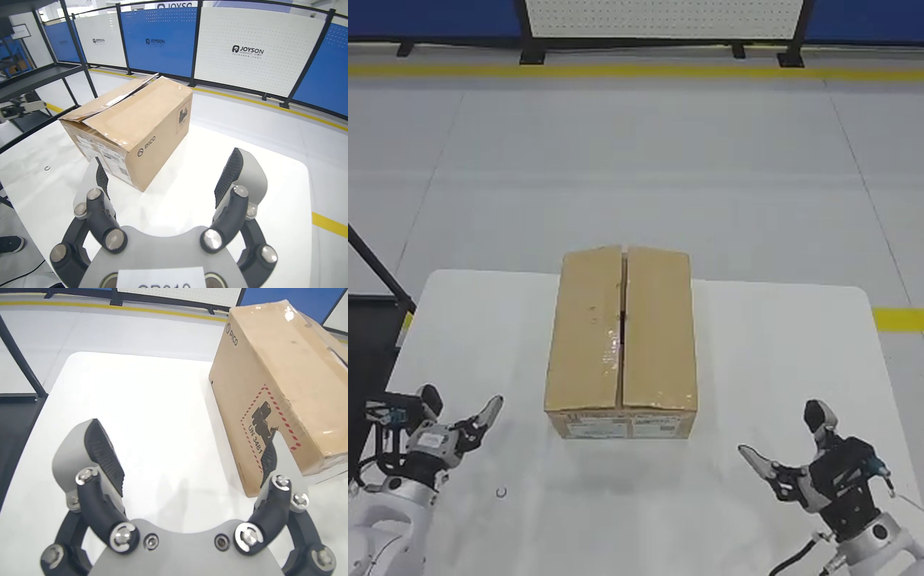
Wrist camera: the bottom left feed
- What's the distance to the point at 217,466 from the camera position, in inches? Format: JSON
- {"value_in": 11.8}
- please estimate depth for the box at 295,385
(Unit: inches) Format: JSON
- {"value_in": 7.2}
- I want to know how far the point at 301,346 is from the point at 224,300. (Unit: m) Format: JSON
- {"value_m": 2.357}
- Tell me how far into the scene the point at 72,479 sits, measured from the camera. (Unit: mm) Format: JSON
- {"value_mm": 85}
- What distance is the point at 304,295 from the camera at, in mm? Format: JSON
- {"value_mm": 1885}
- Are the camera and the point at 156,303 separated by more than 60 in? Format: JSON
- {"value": true}
